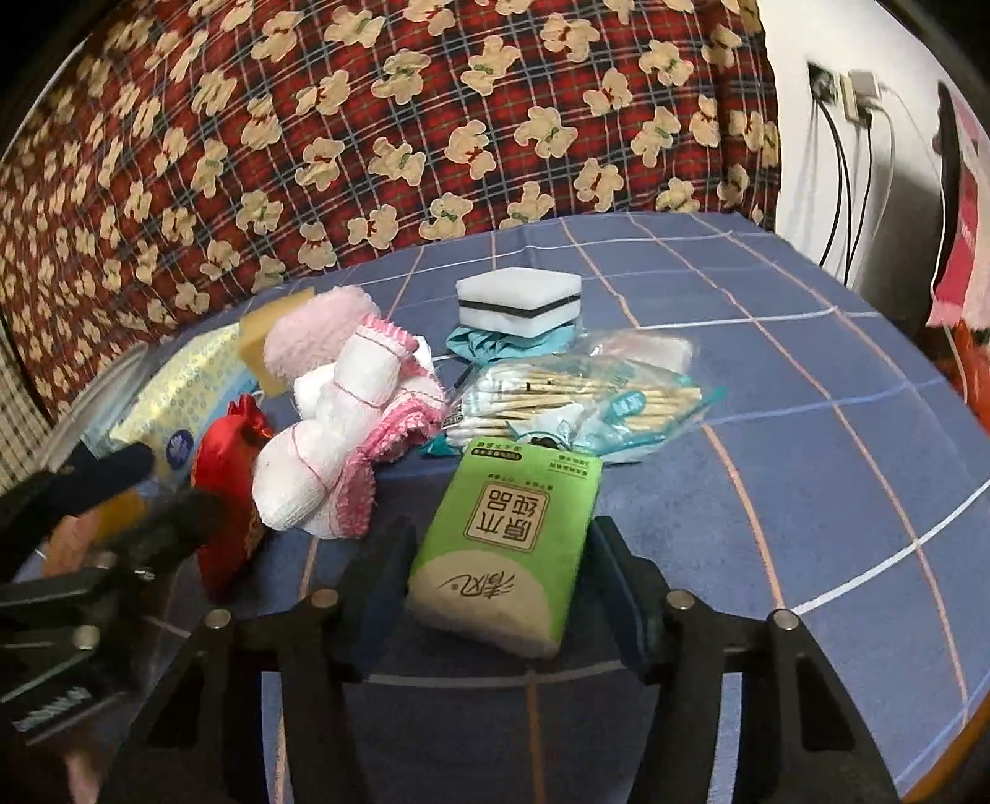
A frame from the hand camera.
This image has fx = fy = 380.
If air were blown at the pink puff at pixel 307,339 from the photo's middle outward, which way would the pink puff be pushed, right or left?
left

Pushing the pink puff leftward: does that bring it nearer the image centre?
no

Suppose you list the objects from nearest to farthest relative to the camera. Is the green tissue packet at pixel 496,562 listed later than the white sponge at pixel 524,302?
no

